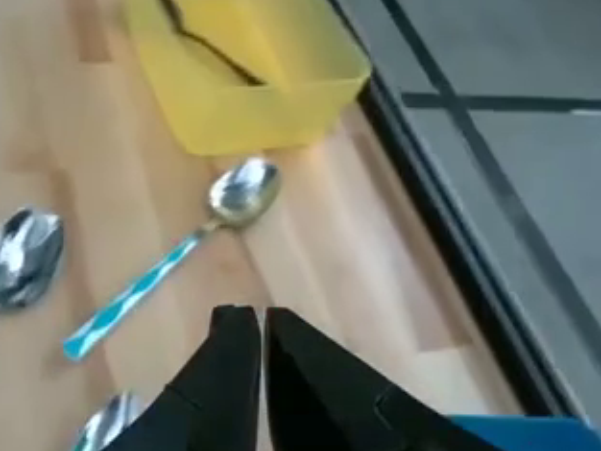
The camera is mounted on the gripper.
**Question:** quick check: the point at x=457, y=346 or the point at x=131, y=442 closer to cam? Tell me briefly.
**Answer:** The point at x=131, y=442, I think.

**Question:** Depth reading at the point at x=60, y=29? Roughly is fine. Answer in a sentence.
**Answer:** It's about 0.43 m away.

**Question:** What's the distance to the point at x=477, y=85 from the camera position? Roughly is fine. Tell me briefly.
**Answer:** 2.16 m, roughly.

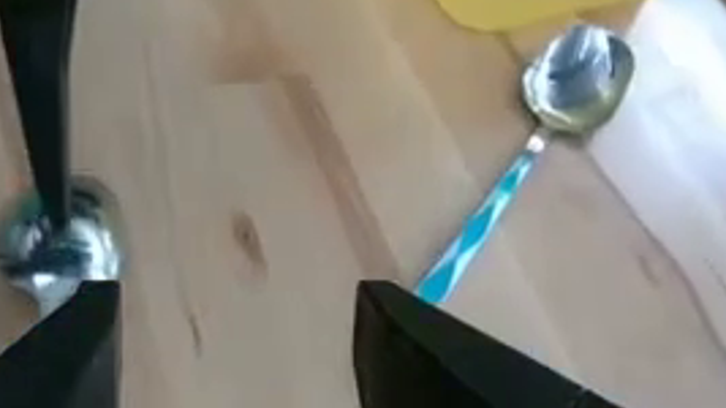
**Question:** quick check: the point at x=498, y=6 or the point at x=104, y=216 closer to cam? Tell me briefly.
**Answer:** The point at x=104, y=216, I think.

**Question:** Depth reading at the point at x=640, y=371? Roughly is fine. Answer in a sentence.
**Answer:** It's about 0.32 m away.

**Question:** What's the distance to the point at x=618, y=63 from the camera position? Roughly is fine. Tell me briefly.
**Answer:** 0.37 m, roughly.

